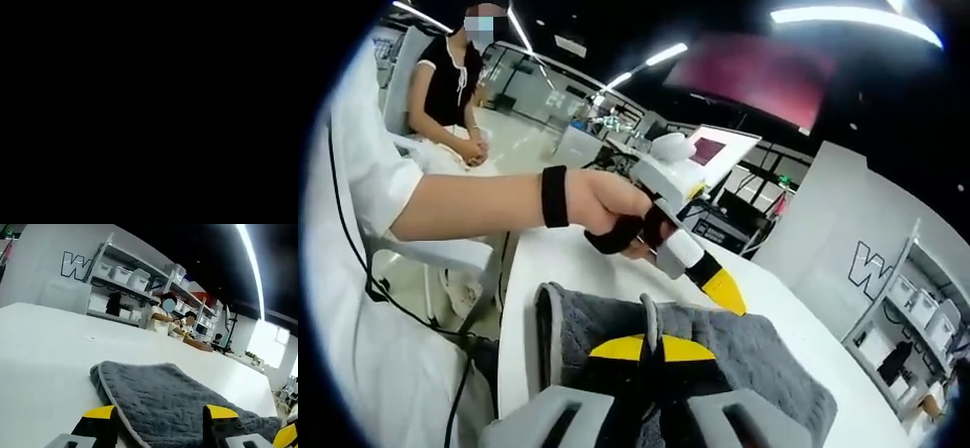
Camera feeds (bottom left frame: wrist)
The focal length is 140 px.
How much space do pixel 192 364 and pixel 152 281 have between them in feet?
9.432

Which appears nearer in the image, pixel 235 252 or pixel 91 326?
pixel 91 326

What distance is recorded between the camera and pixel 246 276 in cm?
242.6

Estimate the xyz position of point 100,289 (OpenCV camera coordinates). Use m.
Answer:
(-0.969, -0.923, 2.467)

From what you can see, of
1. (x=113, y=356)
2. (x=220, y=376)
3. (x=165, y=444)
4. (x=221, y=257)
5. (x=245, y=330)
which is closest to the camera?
(x=165, y=444)

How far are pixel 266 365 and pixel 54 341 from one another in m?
5.842

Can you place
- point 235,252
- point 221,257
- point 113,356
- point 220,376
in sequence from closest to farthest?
point 113,356 < point 220,376 < point 235,252 < point 221,257

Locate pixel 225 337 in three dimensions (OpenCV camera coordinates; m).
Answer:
(1.259, 0.001, 1.979)

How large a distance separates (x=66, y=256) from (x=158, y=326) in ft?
7.024

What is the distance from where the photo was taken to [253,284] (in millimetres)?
2562

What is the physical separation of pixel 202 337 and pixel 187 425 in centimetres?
453.4

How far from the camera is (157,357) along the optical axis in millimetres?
496

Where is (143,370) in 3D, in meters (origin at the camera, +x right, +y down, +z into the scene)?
(-0.011, 0.071, 0.275)

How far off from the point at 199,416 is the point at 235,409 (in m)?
0.088

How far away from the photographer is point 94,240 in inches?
78.74

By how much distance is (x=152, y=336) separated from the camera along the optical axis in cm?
106.4

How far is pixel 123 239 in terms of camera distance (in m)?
2.315

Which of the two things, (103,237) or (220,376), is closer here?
(220,376)

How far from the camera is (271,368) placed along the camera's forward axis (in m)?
3.415

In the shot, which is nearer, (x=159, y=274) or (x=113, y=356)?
(x=113, y=356)

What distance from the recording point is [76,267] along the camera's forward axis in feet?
6.649

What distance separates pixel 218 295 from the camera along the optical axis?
4255mm

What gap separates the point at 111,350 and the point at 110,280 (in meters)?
1.872
